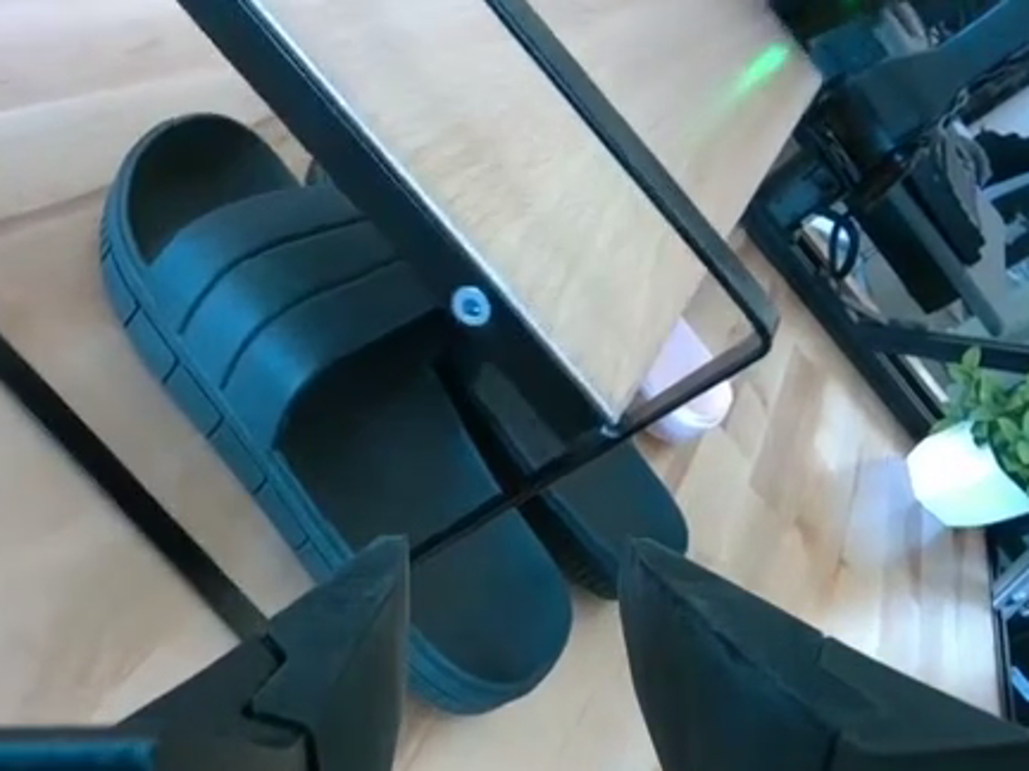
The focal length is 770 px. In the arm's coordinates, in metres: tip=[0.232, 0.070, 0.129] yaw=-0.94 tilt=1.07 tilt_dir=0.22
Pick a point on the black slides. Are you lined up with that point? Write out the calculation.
Black slides: at (322, 358)
Going straight down, the gripper lands at: (161, 750)
Offset right in the image ≈ 0.013 m
Offset up in the image ≈ 0.112 m
Image right, in the arm's axes = (cos(yaw), sin(yaw)) = (cos(-0.94), sin(-0.94)) = (0.590, -0.808)
Image up, in the arm's axes = (-sin(yaw), cos(yaw)) = (0.808, 0.590)
Move = offset right × image right + offset up × image up = 0.013 × (0.590, -0.808) + 0.112 × (0.808, 0.590) = (0.098, 0.056) m
Target = tip + move = (0.232, 0.070) + (0.098, 0.056) = (0.330, 0.126) m
Length of the move = √(0.098² + 0.056²) = 0.113 m
Lined up (within 0.02 m)? 0.113 ≥ 0.02, so no
